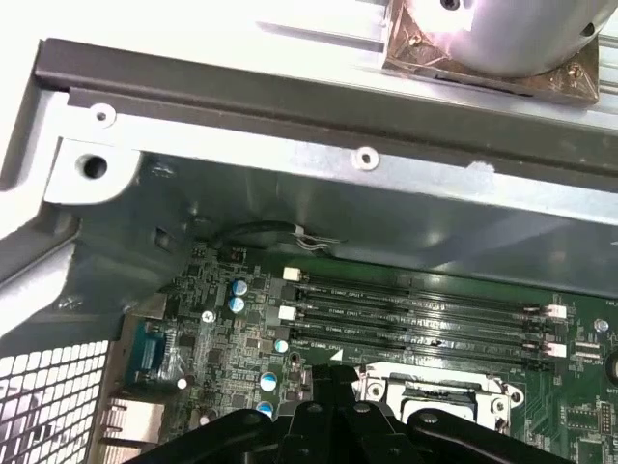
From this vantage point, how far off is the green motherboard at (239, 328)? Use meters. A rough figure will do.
0.21 m
